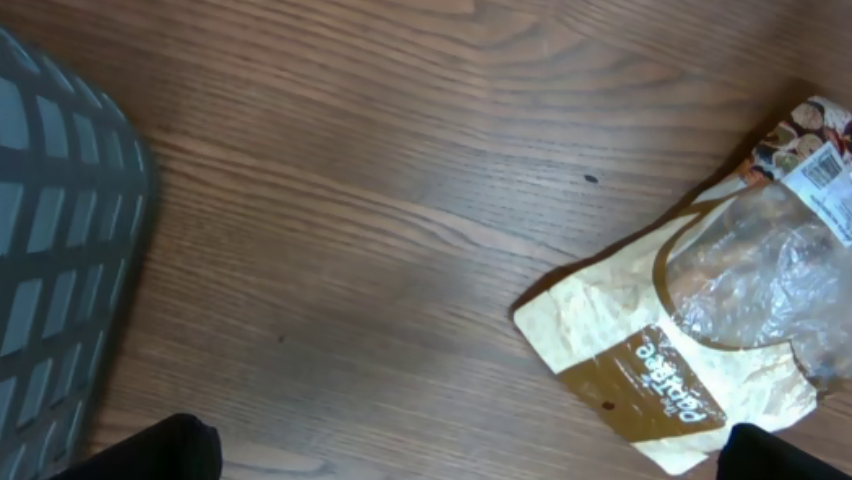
the packet at pixel (x=699, y=334) horizontal side vs hand: right
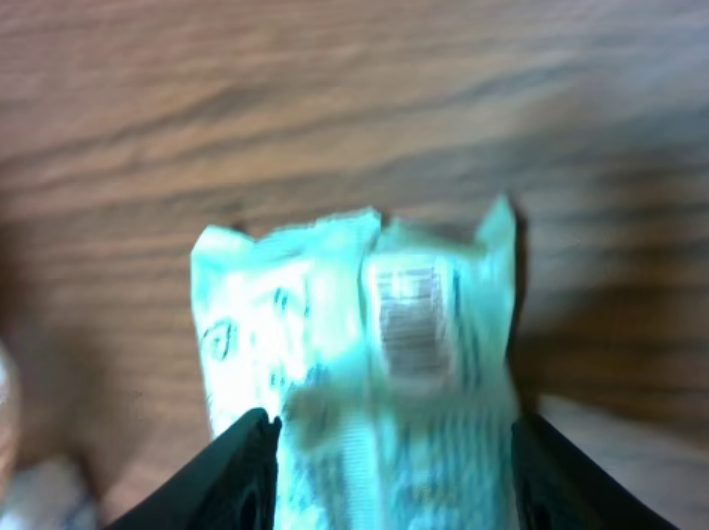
the packet at pixel (x=355, y=307) horizontal side vs hand: left
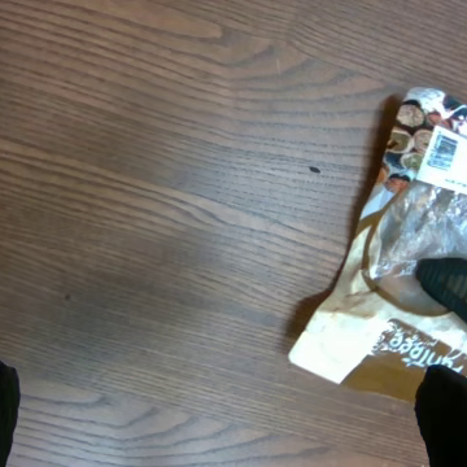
the small barcode at pixel (x=444, y=148) horizontal side vs hand: right
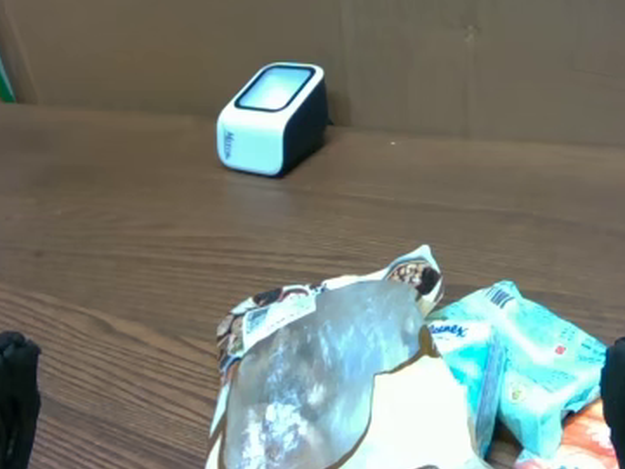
the packet at pixel (x=556, y=356) horizontal side vs hand: right
